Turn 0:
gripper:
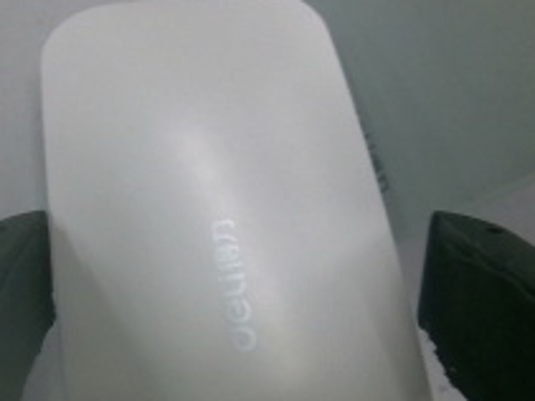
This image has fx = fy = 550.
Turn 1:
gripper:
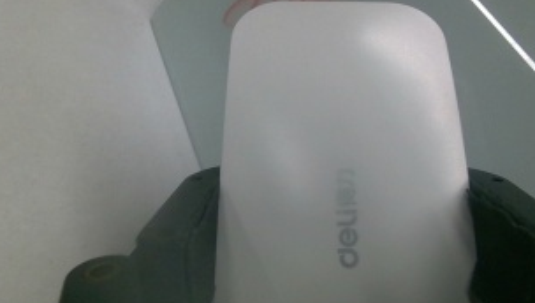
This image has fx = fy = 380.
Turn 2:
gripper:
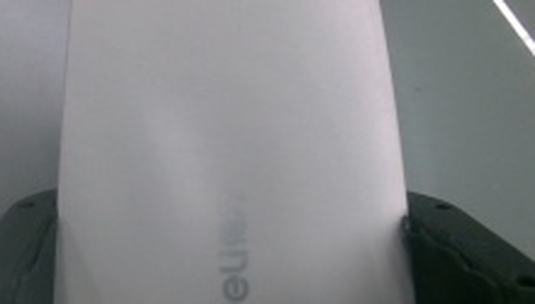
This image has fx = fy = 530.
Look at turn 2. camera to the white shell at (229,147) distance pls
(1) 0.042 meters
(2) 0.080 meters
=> 2
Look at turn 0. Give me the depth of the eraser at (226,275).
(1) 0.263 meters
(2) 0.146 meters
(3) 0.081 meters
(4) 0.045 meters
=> 3
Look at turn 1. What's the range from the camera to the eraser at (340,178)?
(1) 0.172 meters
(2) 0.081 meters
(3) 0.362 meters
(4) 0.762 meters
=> 2
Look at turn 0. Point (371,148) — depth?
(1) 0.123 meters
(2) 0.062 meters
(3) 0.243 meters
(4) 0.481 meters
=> 1
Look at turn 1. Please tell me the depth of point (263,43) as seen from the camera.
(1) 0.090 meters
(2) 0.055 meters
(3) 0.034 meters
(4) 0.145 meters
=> 1
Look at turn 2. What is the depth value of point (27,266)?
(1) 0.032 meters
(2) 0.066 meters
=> 2
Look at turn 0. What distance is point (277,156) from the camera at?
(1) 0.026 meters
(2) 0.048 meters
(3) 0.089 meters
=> 3
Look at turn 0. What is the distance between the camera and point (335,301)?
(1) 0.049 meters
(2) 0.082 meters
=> 2
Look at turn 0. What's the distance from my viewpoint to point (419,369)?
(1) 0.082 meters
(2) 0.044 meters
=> 1
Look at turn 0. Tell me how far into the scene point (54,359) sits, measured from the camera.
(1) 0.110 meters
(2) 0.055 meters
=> 1
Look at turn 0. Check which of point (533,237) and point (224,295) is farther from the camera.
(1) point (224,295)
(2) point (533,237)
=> 2
